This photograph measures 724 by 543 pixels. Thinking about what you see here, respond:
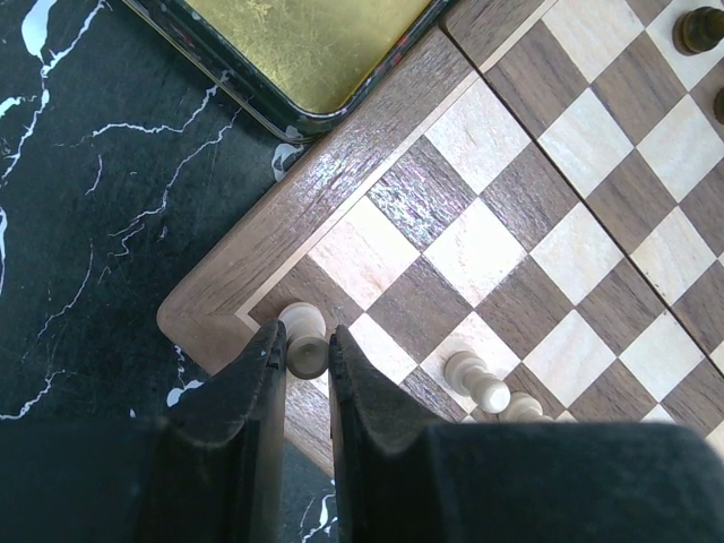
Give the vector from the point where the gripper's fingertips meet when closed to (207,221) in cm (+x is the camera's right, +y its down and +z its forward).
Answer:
(-4.3, -3.9, 3.8)

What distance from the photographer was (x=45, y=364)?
0.179 metres

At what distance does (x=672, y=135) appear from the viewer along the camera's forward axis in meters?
0.200

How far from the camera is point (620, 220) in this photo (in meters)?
0.200

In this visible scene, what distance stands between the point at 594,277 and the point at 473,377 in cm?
6.6

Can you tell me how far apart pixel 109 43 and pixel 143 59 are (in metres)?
0.013

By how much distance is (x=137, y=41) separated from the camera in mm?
171

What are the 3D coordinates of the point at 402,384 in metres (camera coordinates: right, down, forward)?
(0.015, 0.043, 0.189)

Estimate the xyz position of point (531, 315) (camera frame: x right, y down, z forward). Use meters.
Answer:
(0.065, 0.017, 0.197)

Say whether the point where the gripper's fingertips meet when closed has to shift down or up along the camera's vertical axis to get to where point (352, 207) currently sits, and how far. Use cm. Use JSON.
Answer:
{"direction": "up", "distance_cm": 4.2}

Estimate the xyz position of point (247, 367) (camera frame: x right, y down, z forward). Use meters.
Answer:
(-0.024, 0.020, 0.101)

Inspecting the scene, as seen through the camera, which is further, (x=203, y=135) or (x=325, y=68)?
(x=203, y=135)

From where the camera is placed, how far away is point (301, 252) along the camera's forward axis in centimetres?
17.2

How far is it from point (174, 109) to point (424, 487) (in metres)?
0.177

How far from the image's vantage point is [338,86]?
0.464ft

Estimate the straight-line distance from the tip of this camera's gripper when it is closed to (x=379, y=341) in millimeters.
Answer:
43

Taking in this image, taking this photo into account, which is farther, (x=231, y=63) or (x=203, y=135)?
(x=203, y=135)

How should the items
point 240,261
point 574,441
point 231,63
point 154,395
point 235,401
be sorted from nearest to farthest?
1. point 574,441
2. point 235,401
3. point 231,63
4. point 240,261
5. point 154,395

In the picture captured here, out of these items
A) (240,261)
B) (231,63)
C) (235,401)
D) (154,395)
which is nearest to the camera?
(235,401)

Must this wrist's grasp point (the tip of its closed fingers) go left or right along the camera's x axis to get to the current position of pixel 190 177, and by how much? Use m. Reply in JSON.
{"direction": "left", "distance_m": 0.049}

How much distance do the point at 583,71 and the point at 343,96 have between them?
0.325ft

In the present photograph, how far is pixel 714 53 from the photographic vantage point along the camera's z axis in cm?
19.9

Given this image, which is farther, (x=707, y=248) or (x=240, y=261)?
(x=707, y=248)

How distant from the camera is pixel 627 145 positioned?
0.195 meters

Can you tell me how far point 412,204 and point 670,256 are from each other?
4.37 inches

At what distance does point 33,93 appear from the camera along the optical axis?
6.50 inches

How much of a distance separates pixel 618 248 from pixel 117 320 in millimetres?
199
